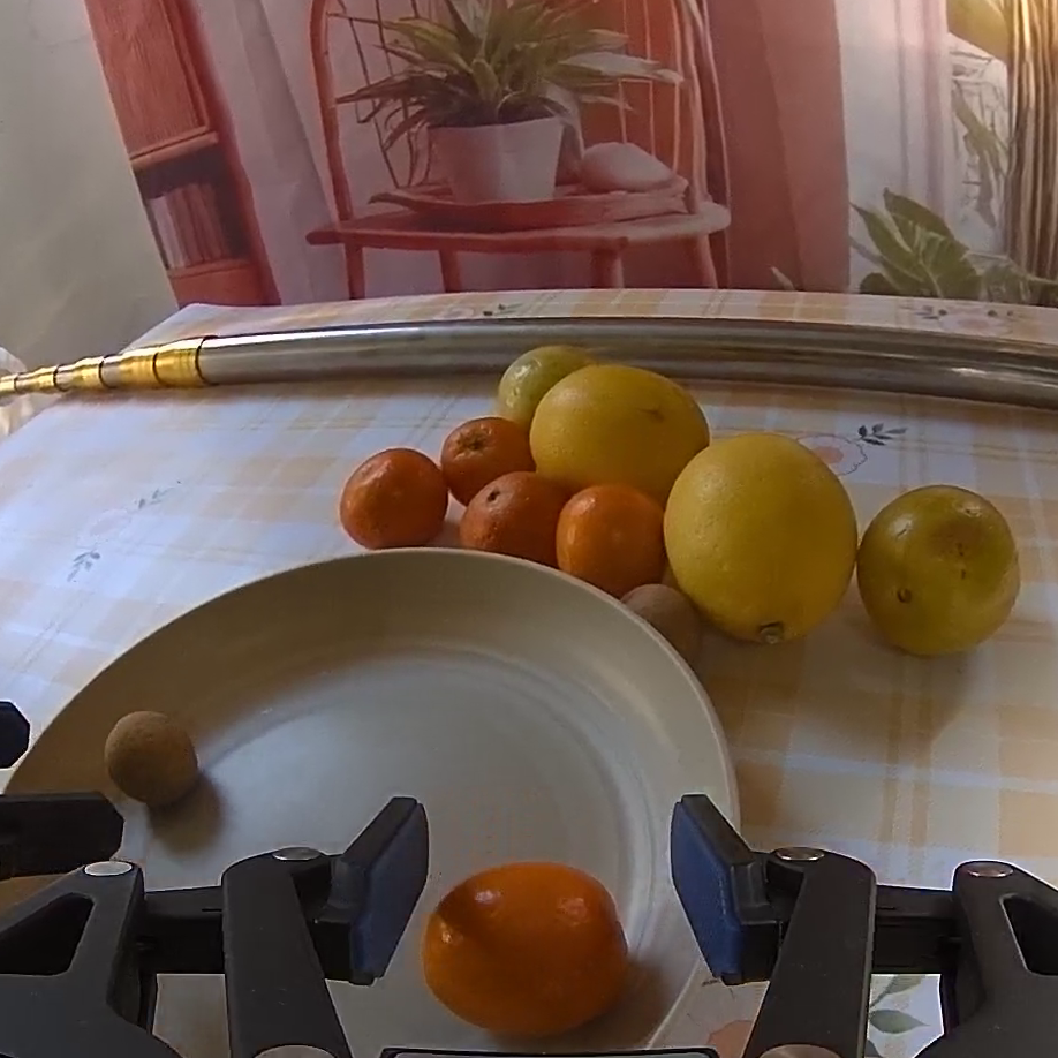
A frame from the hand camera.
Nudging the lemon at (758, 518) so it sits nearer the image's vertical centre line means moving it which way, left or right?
left
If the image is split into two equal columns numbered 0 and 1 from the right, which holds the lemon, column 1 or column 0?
column 0
